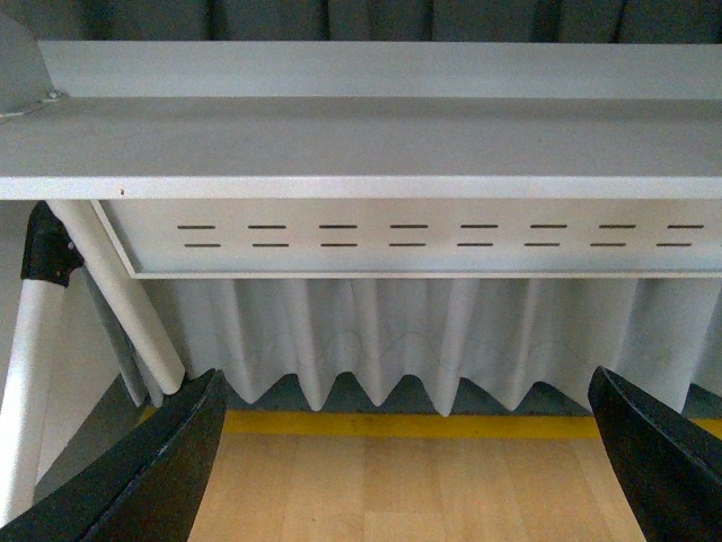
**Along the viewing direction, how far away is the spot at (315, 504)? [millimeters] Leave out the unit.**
695

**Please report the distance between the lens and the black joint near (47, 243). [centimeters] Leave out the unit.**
49

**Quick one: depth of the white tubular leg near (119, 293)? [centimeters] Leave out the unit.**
57

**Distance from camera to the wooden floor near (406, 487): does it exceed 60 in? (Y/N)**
N

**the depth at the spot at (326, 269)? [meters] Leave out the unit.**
0.61

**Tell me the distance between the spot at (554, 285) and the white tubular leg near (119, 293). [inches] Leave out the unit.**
25

